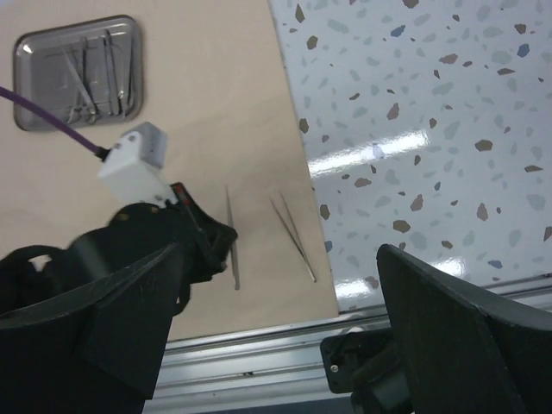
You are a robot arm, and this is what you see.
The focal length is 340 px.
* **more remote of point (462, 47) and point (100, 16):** point (100, 16)
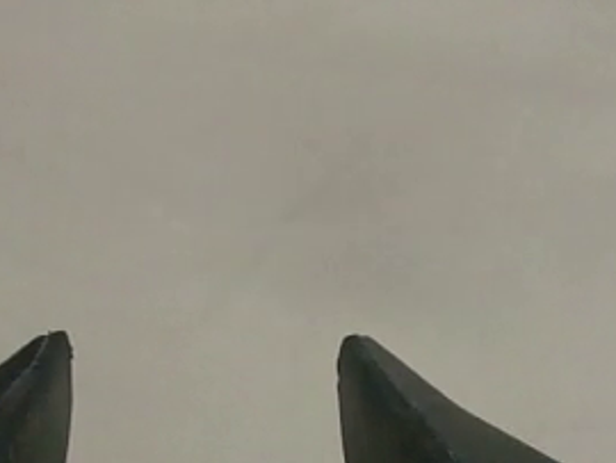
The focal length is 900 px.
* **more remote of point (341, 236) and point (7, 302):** point (7, 302)
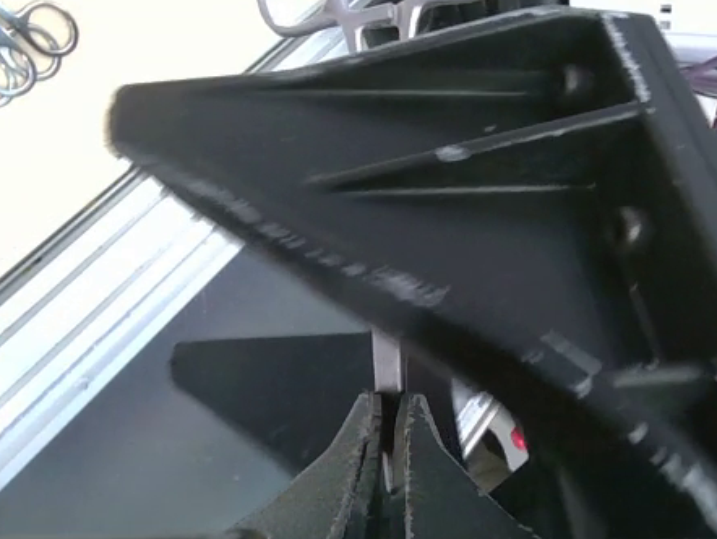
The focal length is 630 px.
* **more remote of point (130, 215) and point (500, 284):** point (130, 215)
